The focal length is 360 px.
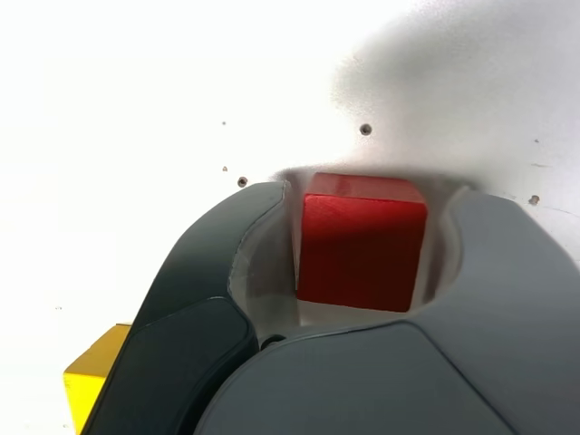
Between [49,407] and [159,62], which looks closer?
[159,62]

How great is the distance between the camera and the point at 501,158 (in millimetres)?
138

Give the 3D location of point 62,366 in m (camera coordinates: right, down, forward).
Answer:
(-0.137, 0.091, 0.214)

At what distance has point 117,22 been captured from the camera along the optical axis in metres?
0.148

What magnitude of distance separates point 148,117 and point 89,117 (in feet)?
0.098

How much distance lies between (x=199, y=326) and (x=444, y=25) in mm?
132

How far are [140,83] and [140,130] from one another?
20mm

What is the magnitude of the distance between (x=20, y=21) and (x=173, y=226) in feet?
0.365

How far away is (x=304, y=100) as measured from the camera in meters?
0.144

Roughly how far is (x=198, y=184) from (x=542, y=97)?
0.142 metres

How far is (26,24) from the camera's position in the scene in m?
0.155

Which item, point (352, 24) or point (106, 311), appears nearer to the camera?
point (352, 24)

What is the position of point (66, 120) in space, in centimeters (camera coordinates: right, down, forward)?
(-10.4, -4.6, 16.5)

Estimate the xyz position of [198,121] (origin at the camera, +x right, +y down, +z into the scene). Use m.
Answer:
(-0.039, -0.042, 0.154)

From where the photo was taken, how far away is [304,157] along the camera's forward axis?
0.151 m

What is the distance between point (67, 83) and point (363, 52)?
0.132 meters

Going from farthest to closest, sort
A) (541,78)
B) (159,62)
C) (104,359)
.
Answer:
(104,359) → (159,62) → (541,78)

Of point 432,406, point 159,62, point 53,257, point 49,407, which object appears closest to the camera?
point 432,406

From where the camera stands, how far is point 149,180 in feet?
0.547

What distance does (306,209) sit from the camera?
115mm

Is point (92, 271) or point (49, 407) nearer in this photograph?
point (92, 271)

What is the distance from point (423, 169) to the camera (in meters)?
0.144

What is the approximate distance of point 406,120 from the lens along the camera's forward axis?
140 mm
